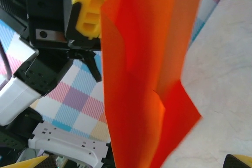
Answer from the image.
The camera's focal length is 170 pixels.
Operator: Determine the axial distance between the fingertips and the paper at <144, 103>. (Unit: centimetres) Leave out the unit.
Robot: 2.3
Operator: Measure how far the paper at <144, 103> sits above or below the gripper's centerline in the wrist view. (Unit: centimetres) Leave out the unit. Count up as positive.
Robot: 2.5
